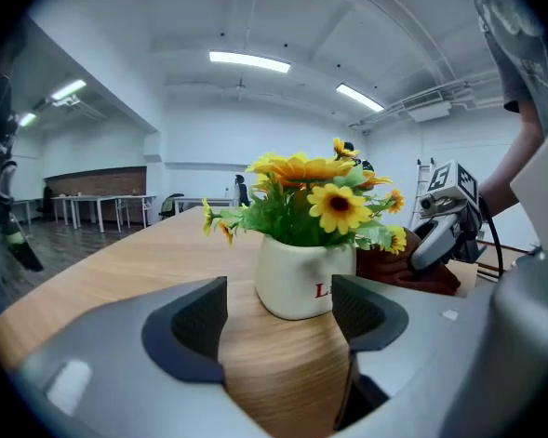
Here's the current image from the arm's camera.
distance camera to the white pot at [296, 277]:
0.4 ft
point [225, 170] distance from lens:
9.7 ft
nearer item, point [301, 82] vs point [303, 95]:
Point [301, 82]
point [301, 82]–the white pot at [296, 277] distance:
11.8 ft
distance from point [313, 80] to point [225, 170]:
9.0 ft
depth at point [285, 118]:
9.5 ft
spatial distance point [285, 118] to point [303, 95]:
2.4 ft
point [371, 137] z distance from camera:
11.2 ft
